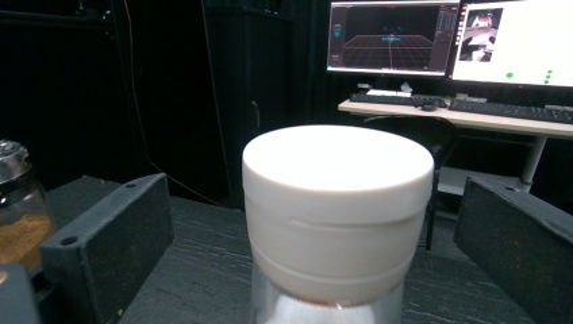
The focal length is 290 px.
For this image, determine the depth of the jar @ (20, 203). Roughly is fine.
18 centimeters.
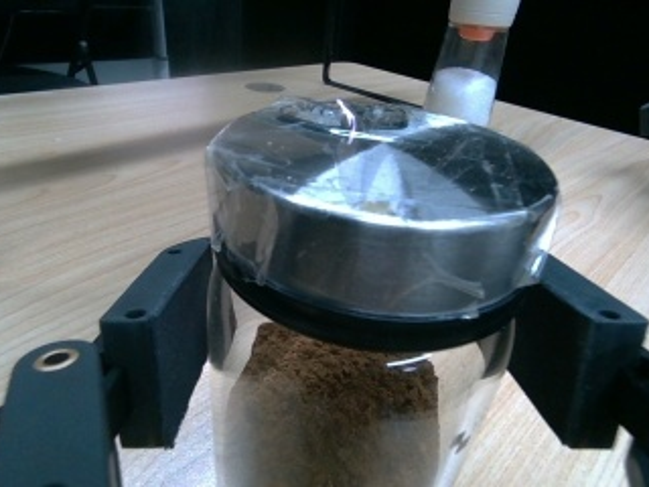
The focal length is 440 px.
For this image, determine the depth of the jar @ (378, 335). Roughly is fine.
6 centimeters.
